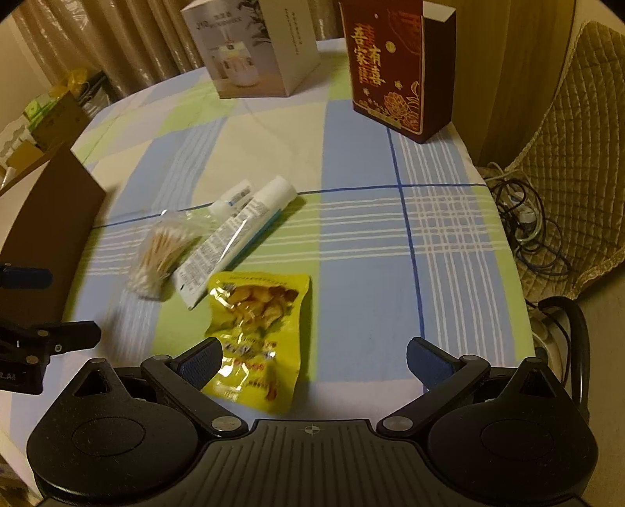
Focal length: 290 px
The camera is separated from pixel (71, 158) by 28 cm.
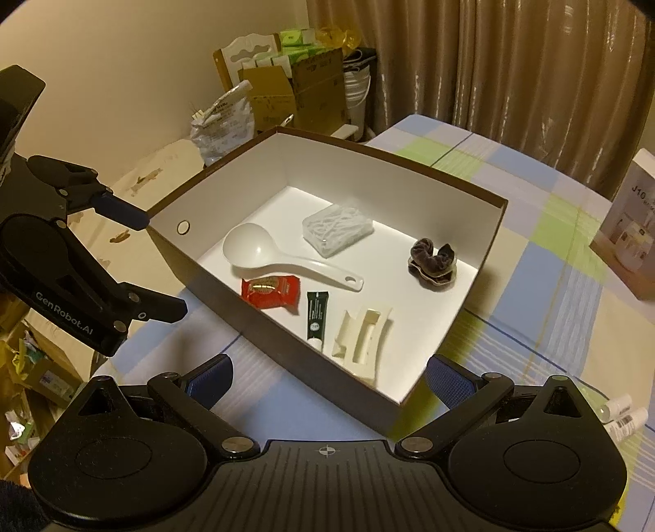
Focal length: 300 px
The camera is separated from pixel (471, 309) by 31 cm.
